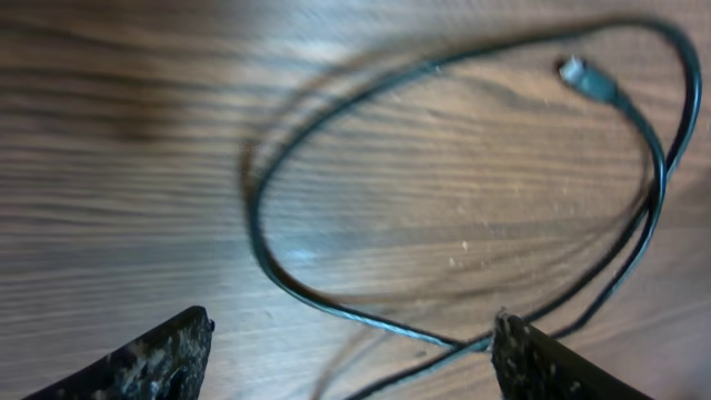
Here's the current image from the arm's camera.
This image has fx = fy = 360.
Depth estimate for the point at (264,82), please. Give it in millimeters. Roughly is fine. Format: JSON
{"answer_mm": 117}
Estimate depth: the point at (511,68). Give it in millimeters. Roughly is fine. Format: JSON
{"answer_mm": 142}
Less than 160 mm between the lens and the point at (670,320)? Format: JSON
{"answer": false}
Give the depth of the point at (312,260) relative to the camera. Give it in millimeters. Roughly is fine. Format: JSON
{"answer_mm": 157}
